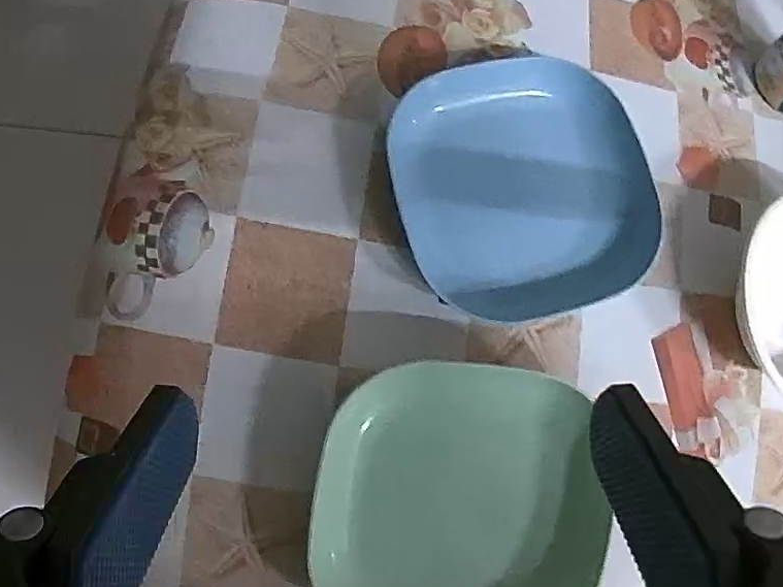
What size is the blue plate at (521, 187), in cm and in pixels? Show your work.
Physical size ≈ 14.2 cm
Opposite edges: (491, 59), (555, 317)
Size in pixels = √((555 - 491)² + (317 - 59)²) = 266 px
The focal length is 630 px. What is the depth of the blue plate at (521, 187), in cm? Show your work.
Depth = focal length · physical size / size in pixels = 630 · 14.2 / 266 = 33.6 cm
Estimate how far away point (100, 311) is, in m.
0.299
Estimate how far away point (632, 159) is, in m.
0.334
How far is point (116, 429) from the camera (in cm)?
28.1
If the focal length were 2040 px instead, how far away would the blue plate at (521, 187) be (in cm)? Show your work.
Depth = focal length · physical size / size in pixels = 2040 · 14.2 / 266 = 108.9 cm
